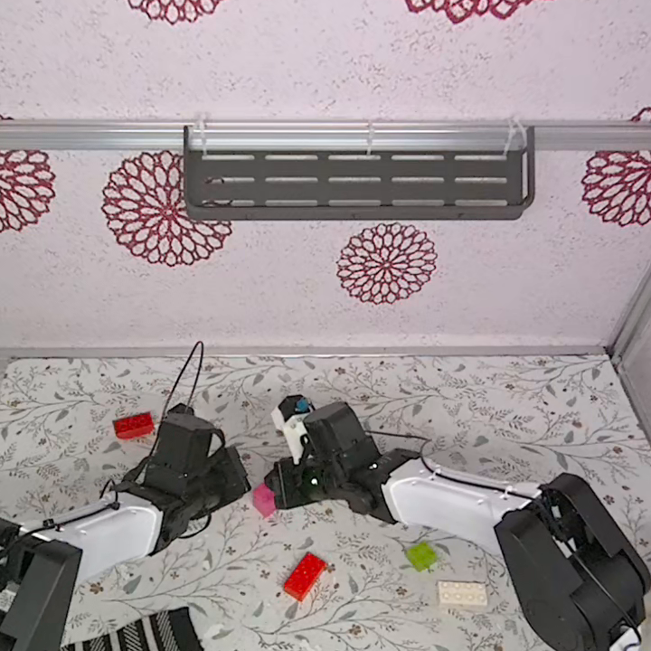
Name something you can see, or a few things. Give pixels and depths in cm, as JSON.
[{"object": "red flat lego brick", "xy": [310, 570], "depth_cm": 94.6}]
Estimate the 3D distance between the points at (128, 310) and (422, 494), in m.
0.722
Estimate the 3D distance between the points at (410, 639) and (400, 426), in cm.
36.9
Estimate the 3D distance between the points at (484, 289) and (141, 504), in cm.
78.1
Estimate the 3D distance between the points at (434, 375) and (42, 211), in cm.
71.8
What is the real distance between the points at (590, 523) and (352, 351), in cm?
76.2
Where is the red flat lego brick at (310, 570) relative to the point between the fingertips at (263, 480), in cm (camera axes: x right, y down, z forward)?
6.7, 12.2, -3.6
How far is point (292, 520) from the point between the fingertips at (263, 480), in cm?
8.5
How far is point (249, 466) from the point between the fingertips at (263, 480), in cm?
10.2
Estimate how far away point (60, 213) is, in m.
1.062
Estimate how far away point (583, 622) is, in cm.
53.5
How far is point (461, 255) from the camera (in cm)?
113.8
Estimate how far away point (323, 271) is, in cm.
116.2
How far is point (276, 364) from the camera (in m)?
1.232
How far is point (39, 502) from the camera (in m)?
1.035
